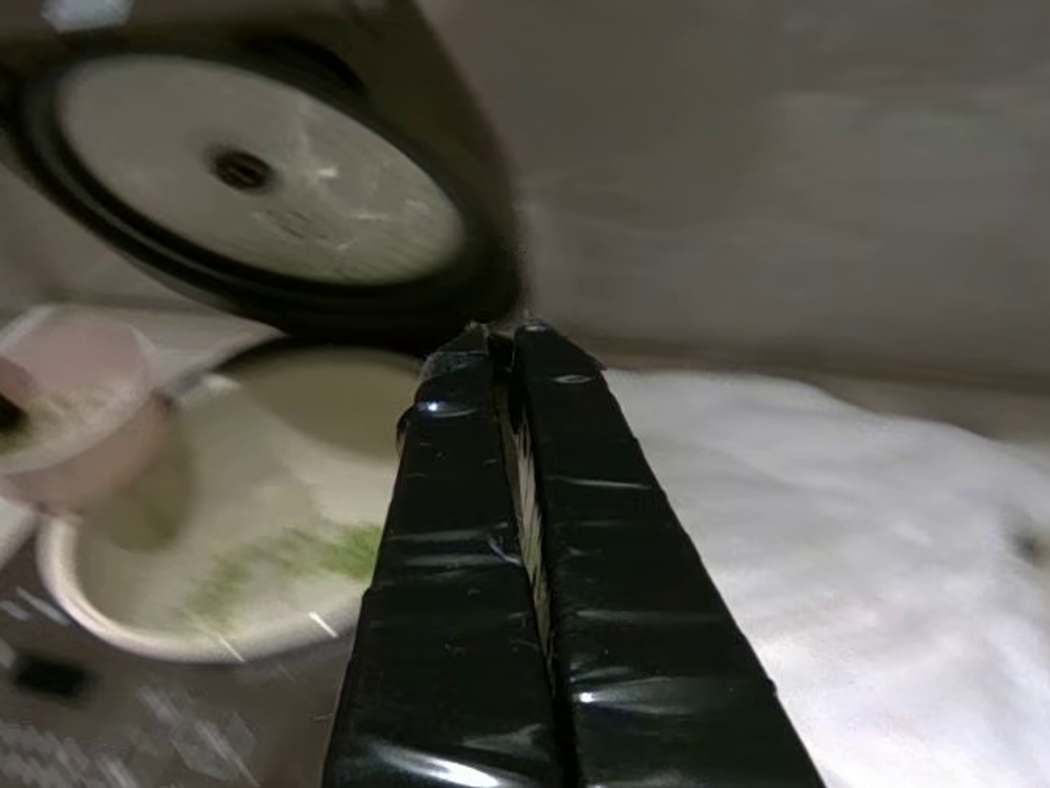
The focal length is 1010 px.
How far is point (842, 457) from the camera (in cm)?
65.8
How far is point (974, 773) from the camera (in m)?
0.48
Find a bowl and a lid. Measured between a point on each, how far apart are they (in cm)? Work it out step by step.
Bowl: pixel (75, 369), depth ≈ 57.1 cm
Lid: pixel (235, 169), depth ≈ 52.0 cm
Difference in the image plane ≈ 14.3 cm
Depth difference = 57.1 - 52.0 = 5.1 cm
Distance = √(difference in the image plane² + depth difference²) = √(14.3² + 5.1²) = 15.2 cm
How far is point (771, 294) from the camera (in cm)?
73.0
